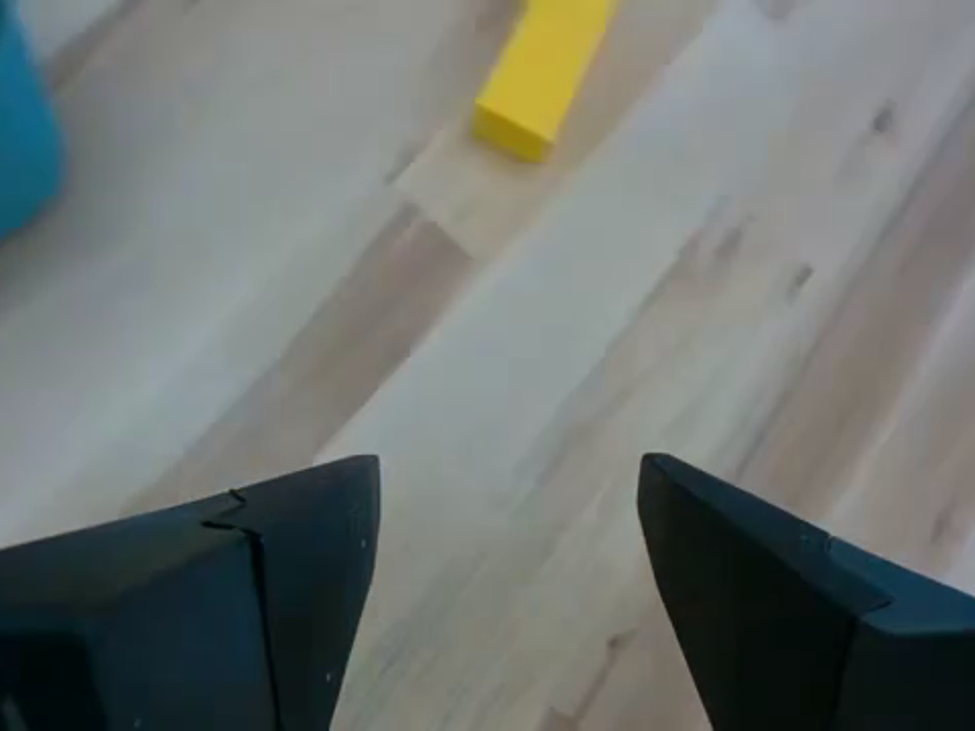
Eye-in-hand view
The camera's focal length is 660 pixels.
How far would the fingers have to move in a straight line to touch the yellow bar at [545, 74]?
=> 14.1 cm.
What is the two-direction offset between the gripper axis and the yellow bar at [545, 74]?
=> 1.8 cm to the right; 7.2 cm up.
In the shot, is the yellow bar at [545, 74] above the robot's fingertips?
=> Yes.
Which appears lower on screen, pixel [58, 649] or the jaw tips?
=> Pixel [58, 649].
